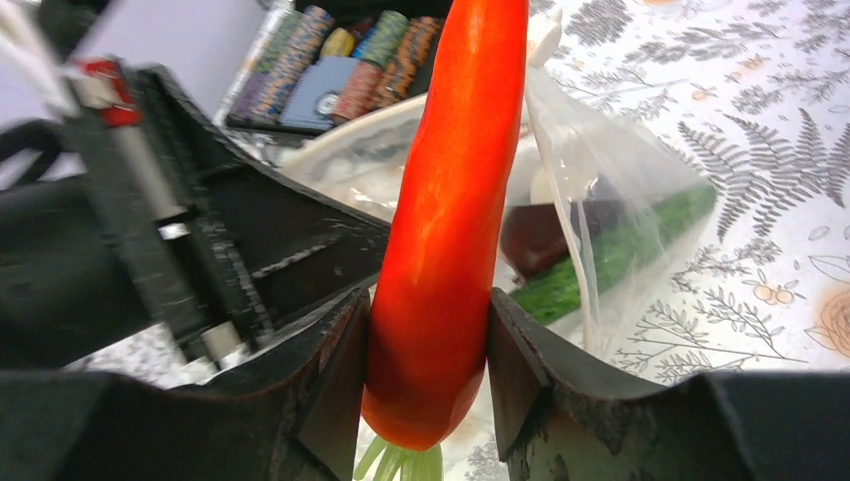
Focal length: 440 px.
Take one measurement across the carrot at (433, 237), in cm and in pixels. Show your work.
Physical span ≈ 3.0 cm
Edges: (390, 231), (497, 246)
Apparent span = √((497 − 390)² + (246 − 231)²) = 108 px
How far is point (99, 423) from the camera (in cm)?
3.3
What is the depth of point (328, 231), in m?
0.174
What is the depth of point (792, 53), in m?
0.313
